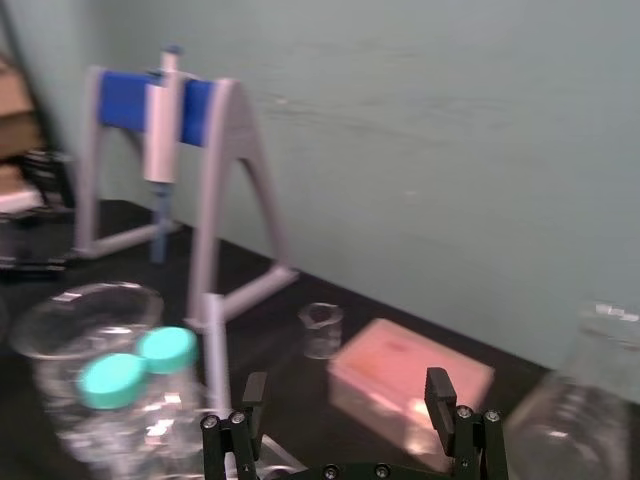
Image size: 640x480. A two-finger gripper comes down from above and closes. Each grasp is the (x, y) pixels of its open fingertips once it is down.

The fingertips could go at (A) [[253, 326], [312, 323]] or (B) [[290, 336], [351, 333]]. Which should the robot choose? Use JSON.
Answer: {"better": "B", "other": "finger_hits_object"}

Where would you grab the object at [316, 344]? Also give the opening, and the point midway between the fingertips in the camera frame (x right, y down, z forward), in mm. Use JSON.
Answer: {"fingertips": [[294, 335], [347, 336]], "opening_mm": 59, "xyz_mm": [-3, 98, 430]}

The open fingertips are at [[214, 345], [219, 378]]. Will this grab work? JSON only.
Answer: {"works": false, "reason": "finger_hits_object"}

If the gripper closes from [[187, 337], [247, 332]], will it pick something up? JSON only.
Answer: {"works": true}

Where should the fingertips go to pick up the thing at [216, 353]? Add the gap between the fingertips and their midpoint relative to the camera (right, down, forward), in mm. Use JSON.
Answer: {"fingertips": [[191, 364], [241, 357]], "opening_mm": 29, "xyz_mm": [-65, 69, 237]}

